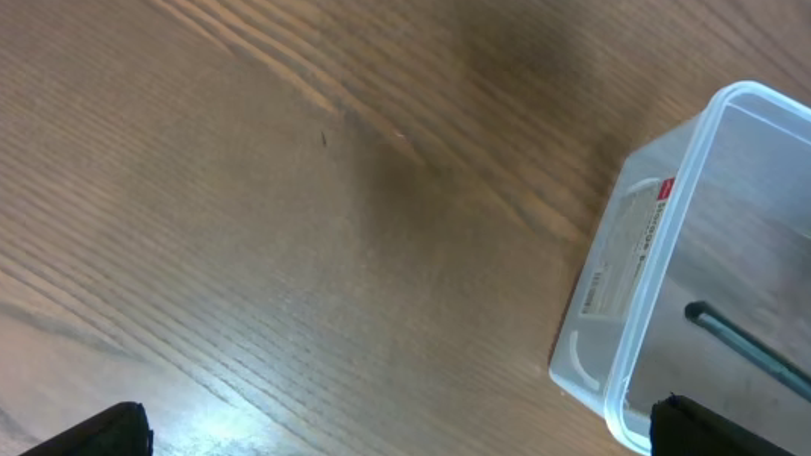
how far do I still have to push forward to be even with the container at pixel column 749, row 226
25 centimetres
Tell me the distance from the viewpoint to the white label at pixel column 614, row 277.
26 centimetres
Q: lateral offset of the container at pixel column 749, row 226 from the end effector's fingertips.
Right: 23 centimetres
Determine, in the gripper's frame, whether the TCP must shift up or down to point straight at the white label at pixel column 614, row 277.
Down
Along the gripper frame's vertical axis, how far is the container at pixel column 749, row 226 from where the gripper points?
Down: 7 centimetres
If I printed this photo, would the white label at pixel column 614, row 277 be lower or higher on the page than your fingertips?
Higher
